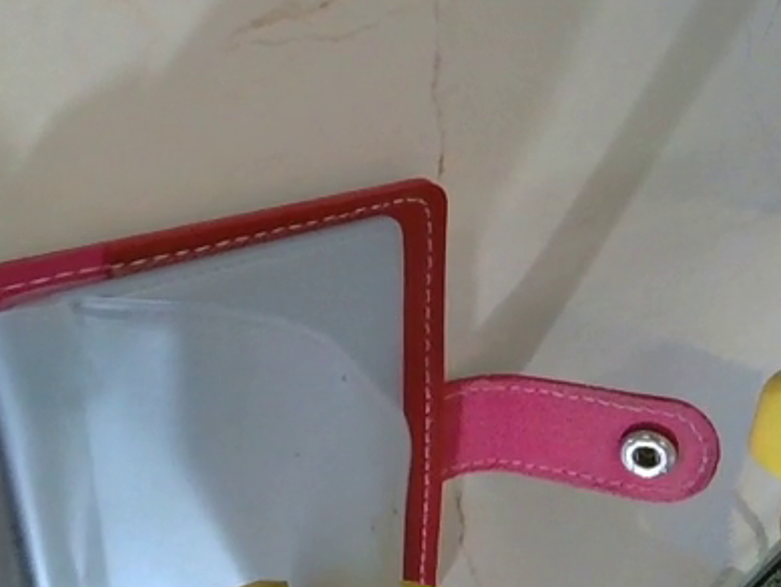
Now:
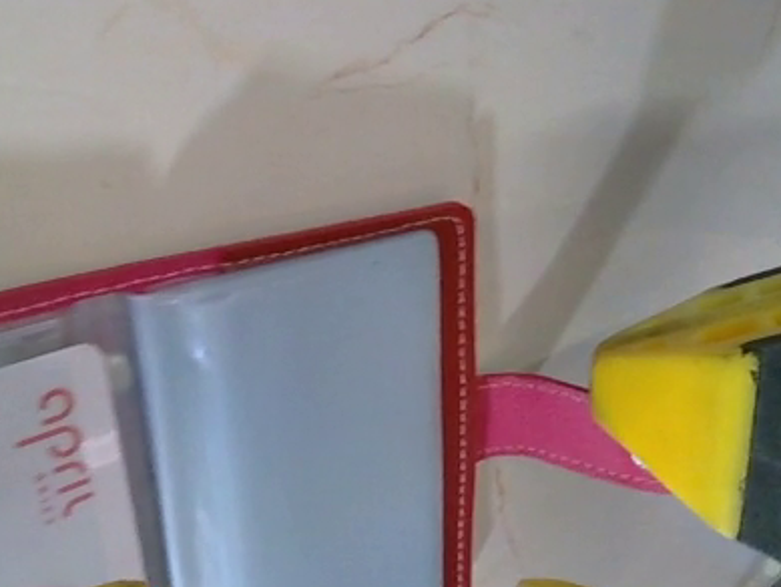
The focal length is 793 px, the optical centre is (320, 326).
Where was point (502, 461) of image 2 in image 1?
[471, 478]
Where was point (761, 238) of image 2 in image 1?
[766, 218]
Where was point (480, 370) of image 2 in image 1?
[448, 377]
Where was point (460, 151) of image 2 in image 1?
[425, 119]
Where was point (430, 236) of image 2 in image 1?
[391, 222]
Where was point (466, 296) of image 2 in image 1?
[431, 296]
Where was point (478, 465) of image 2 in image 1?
[444, 486]
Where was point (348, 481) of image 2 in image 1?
[281, 529]
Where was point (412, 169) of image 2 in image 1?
[364, 142]
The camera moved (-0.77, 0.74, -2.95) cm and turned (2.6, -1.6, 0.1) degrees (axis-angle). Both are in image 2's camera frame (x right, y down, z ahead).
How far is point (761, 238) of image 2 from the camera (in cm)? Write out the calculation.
Match in image 1: (766, 218)
Lens distortion: small
Corrected for the turn = (766, 218) rotated by (-2.6, 1.6, -0.1) degrees = (793, 252)
Parallax in x = 793 - 761 = 32 px
Pixels from centre = 793 - 320 = 473 px
Depth = (focal length × move right - pixels from centre × move ahead) / parallax = (793 × (-0.77) - 473 × (-2.95)) / 32 = (-610.61 - (-1395.35)) / 32 = 784.74 / 32 = 24.5 cm
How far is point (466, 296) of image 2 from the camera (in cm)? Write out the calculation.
Match in image 1: (431, 296)
Lens distortion: small
Corrected for the turn = (431, 296) rotated by (-2.6, 1.6, -0.1) degrees = (454, 332)
Parallax in y = 332 - 296 = 36 px
Pixels from centre = 332 - 326 = 6 px
Depth = (focal length × move down - pixels from centre × move ahead) / parallax = (793 × 0.74 - 6 × (-2.95)) / 36 = (586.82 - (-17.7)) / 36 = 604.52 / 36 = 16.8 cm
